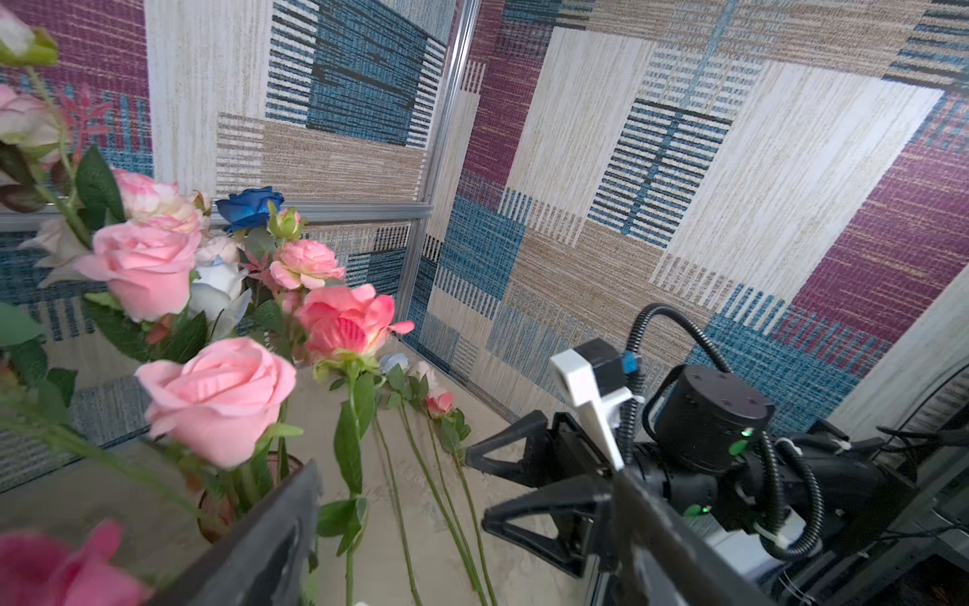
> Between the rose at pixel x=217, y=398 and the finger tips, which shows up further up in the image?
the rose at pixel x=217, y=398
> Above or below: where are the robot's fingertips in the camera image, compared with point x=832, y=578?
above
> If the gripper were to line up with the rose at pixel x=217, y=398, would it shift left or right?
left
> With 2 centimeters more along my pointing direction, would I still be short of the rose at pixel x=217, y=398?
yes
